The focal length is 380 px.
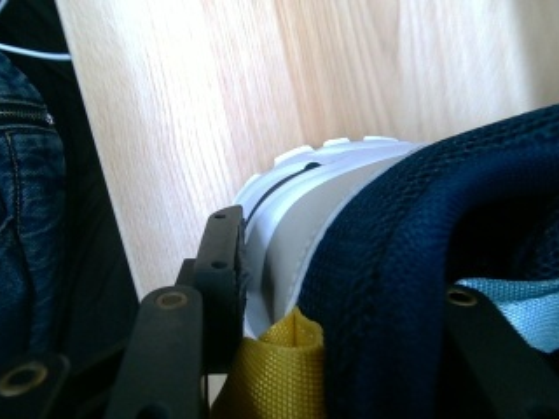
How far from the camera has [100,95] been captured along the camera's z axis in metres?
0.150

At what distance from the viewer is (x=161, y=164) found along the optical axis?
5.96 inches

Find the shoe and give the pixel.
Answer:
(414, 217)

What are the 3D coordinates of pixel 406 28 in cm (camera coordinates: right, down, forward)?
(4.7, -6.7, 14.3)

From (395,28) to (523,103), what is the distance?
55 millimetres

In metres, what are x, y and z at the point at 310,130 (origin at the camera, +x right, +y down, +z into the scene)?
(0.012, -0.031, 0.148)

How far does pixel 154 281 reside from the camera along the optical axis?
15.6 centimetres

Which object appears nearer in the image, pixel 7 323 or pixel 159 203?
pixel 159 203

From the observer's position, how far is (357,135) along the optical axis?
14.8 cm

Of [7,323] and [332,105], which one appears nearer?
[332,105]

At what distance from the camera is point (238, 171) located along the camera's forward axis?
15.0 centimetres

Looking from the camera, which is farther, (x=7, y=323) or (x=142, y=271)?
(x=7, y=323)

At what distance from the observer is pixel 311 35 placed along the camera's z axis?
145 mm

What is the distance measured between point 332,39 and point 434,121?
4.9 cm

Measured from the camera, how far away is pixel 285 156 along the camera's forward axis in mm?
148

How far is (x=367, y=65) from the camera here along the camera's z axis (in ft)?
0.476

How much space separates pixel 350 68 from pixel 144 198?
96mm
